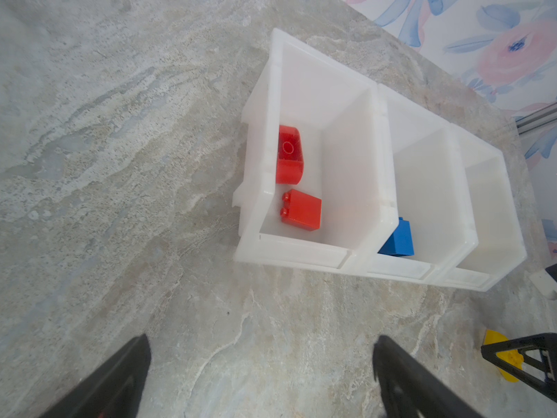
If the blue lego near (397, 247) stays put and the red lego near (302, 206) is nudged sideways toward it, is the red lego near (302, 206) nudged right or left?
Right
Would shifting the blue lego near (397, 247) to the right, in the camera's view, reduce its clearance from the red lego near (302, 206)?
No
